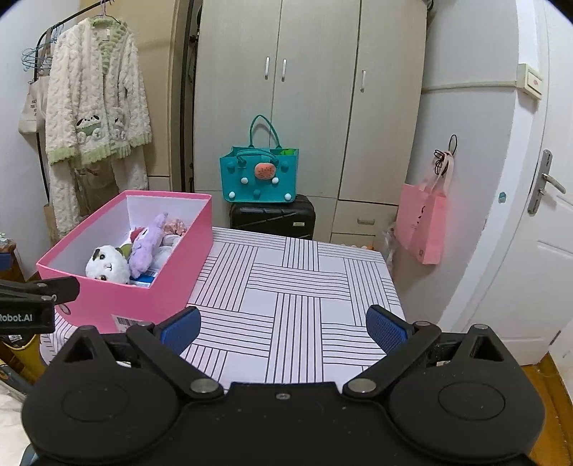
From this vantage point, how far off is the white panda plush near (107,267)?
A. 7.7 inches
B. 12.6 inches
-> B. 12.6 inches
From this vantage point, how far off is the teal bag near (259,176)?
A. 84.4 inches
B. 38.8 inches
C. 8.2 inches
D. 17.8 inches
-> B. 38.8 inches
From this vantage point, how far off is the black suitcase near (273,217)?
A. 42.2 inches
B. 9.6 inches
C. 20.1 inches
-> A. 42.2 inches
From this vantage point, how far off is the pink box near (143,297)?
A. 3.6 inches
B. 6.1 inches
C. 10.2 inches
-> C. 10.2 inches
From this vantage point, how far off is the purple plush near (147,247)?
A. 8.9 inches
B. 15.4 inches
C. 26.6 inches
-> B. 15.4 inches
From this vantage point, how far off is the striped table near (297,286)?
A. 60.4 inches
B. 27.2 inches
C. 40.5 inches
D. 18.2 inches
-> D. 18.2 inches
